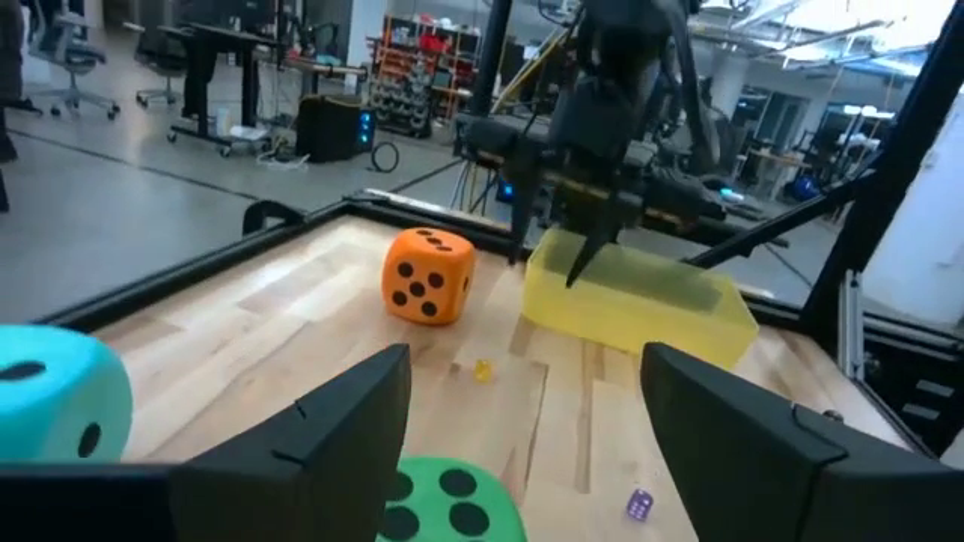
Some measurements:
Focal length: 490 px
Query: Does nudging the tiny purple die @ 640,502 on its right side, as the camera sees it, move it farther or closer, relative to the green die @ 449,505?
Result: closer
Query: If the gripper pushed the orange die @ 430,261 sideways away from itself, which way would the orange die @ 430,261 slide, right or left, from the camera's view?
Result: left
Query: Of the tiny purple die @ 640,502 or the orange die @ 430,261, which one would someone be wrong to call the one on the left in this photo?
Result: the tiny purple die
